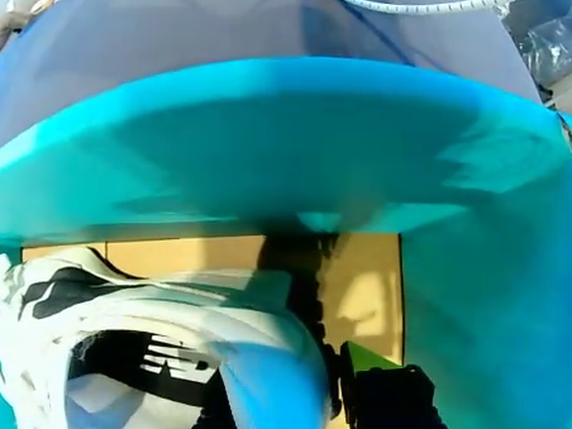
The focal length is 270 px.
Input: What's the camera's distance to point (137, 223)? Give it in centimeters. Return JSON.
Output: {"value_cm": 11.8}
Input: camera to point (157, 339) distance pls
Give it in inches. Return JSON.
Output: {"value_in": 4.6}
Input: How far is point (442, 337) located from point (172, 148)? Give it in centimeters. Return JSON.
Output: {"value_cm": 13.3}
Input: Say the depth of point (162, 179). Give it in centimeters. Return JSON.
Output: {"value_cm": 6.8}
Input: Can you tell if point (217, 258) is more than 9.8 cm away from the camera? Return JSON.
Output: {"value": true}
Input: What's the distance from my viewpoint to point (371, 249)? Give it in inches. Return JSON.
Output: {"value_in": 6.4}
